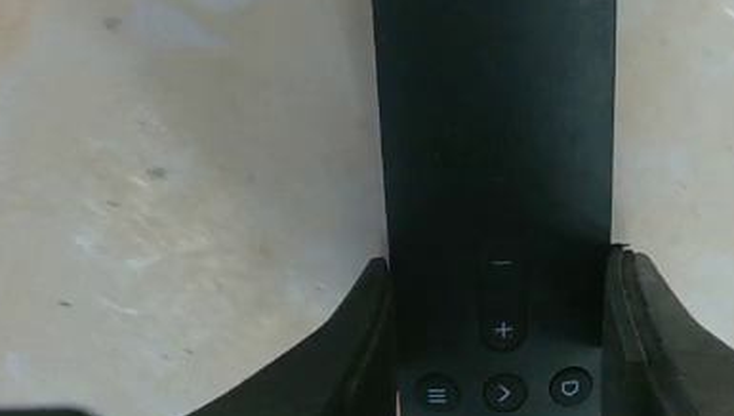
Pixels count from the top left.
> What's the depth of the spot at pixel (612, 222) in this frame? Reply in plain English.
The camera is separated from the spot at pixel (612, 222) by 15.0 centimeters.
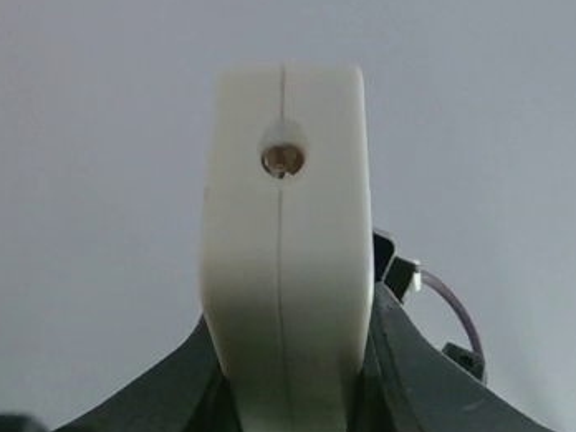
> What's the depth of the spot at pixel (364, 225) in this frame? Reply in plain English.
The camera is separated from the spot at pixel (364, 225) by 8.3 centimeters.
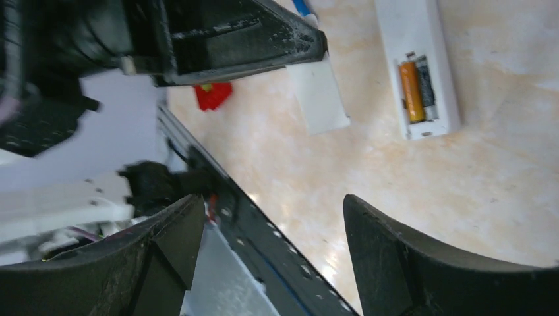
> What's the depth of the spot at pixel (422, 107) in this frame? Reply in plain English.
The camera is separated from the spot at pixel (422, 107) by 20.3 centimeters.
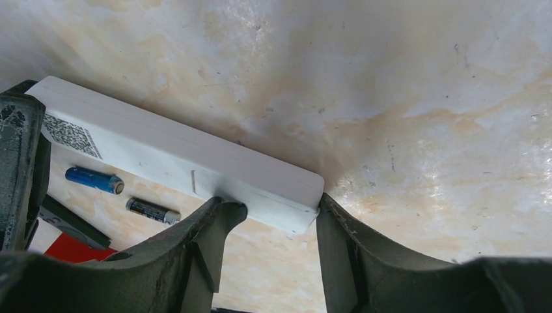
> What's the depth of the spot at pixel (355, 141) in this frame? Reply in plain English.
The camera is separated from the spot at pixel (355, 141) by 12.0 centimeters.
